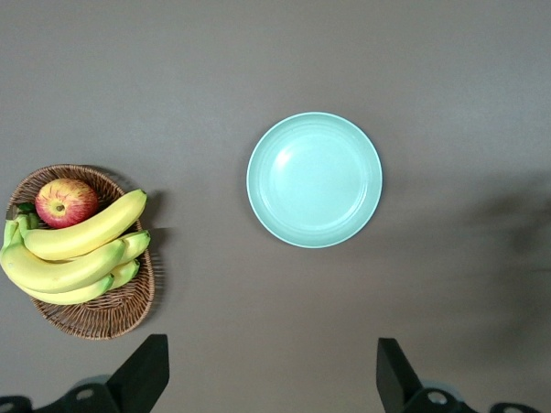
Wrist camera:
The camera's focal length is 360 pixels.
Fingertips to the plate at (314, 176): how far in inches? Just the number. 15.6
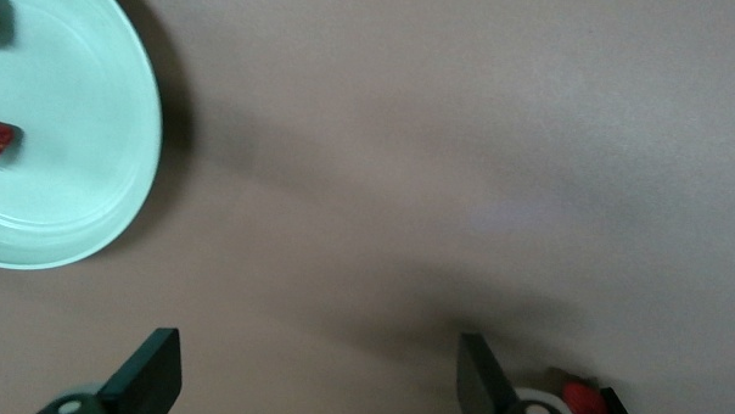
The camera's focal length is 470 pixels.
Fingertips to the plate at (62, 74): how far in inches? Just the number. 9.1
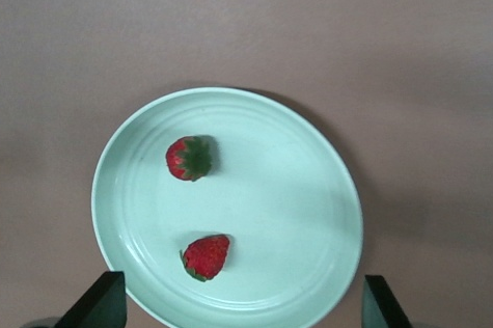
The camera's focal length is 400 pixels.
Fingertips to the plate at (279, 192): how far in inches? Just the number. 5.2
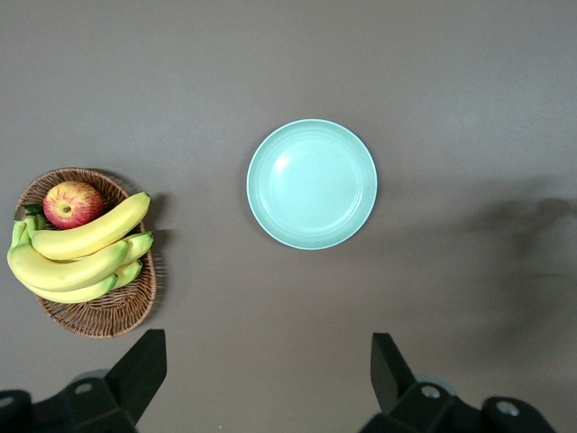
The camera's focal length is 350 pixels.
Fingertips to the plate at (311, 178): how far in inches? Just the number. 16.0
